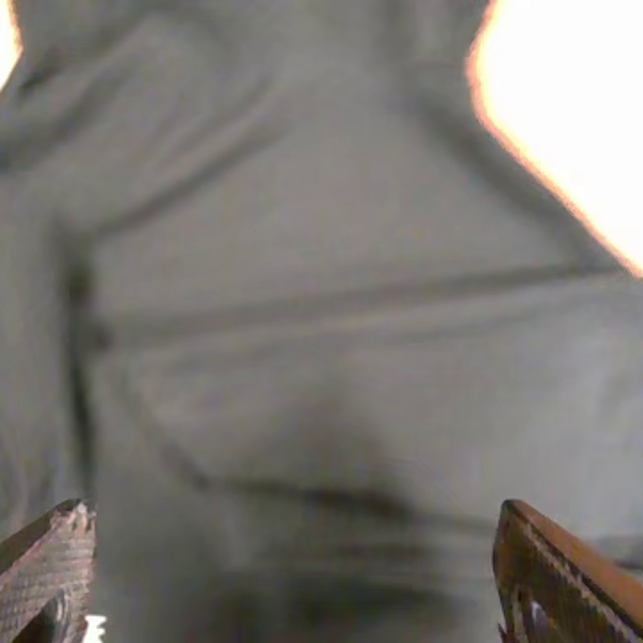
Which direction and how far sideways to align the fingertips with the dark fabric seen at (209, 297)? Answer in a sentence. To line the gripper up with the dark fabric seen at (209, 297), it needs to move 36 mm to the left.
